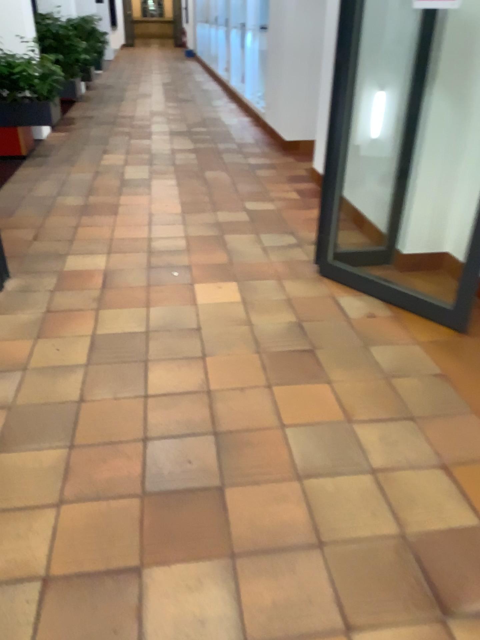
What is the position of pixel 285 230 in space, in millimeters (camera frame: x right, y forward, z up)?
(330, 3779, 596)

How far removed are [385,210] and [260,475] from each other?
2.32 m

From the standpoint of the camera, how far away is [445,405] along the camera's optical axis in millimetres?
2078

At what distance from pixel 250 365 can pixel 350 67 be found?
1.57m

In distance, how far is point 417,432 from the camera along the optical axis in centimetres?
194

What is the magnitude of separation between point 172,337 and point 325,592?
1.38 metres

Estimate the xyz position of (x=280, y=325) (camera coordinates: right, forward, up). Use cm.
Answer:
(20, 260, -6)

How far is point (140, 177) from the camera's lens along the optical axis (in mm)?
4852

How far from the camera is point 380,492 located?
5.53 ft

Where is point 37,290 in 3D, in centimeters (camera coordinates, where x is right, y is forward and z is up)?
(-111, 291, 13)

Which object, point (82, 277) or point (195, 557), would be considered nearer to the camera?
point (195, 557)

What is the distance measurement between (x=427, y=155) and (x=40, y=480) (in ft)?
8.07

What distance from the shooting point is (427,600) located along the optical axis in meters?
1.37

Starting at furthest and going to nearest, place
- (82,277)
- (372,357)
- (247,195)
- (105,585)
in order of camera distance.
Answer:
(247,195), (82,277), (372,357), (105,585)

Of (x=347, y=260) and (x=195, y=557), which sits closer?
(x=195, y=557)

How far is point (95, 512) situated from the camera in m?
1.61

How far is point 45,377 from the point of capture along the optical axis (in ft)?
7.25

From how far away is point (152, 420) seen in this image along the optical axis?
199cm

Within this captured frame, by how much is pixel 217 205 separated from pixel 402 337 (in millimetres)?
2195

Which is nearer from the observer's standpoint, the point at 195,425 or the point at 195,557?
the point at 195,557

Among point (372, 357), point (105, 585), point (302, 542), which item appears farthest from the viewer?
point (372, 357)

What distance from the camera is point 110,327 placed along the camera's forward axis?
2.56 metres

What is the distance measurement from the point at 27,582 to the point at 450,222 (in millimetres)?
2686
